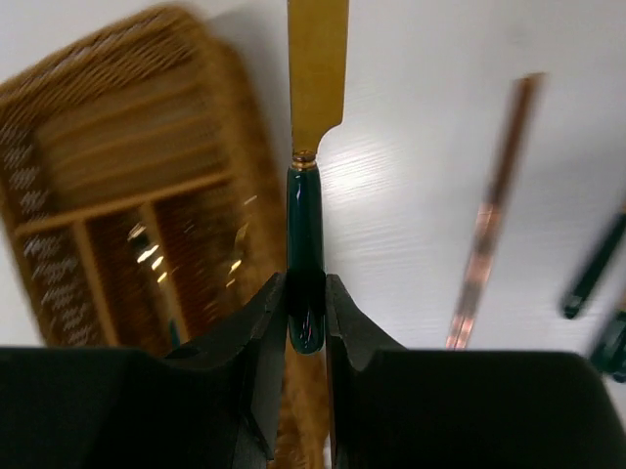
### Which is the closer of the two, the point at (26, 350) or the point at (473, 135)? Tell me briefly.
The point at (26, 350) is closest.

### Which is the closer of the two, the point at (223, 71) or the point at (172, 98)? Tell me briefly.
The point at (223, 71) is closest.

### Which is the closer of the two, the point at (487, 251) or the point at (73, 271)? Tell me briefly.
The point at (487, 251) is closest.

